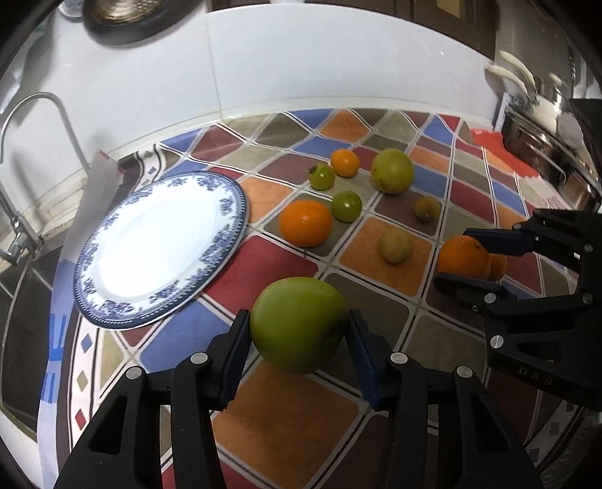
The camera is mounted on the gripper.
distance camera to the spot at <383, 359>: 2.9 inches.
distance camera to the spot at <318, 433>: 4.0 inches.
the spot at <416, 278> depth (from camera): 6.5 inches.
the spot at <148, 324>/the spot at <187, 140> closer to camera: The spot at <148, 324>.
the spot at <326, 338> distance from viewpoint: 3.8 inches.
